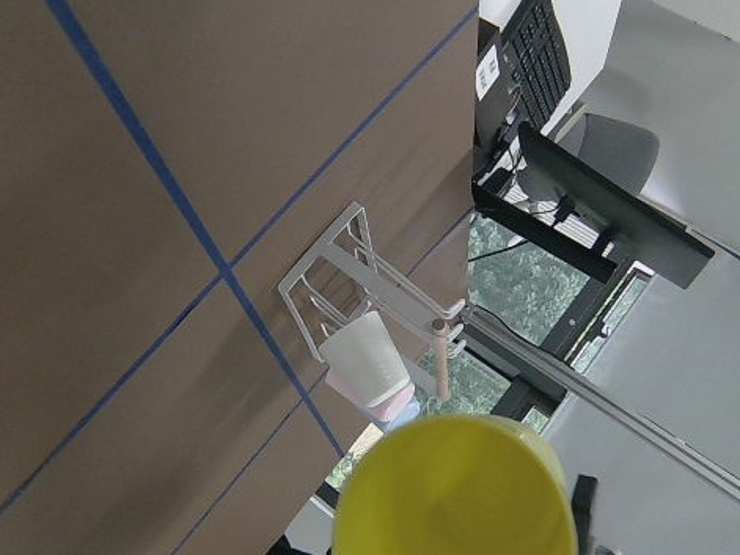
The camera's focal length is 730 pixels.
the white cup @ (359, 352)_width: 6.5 cm
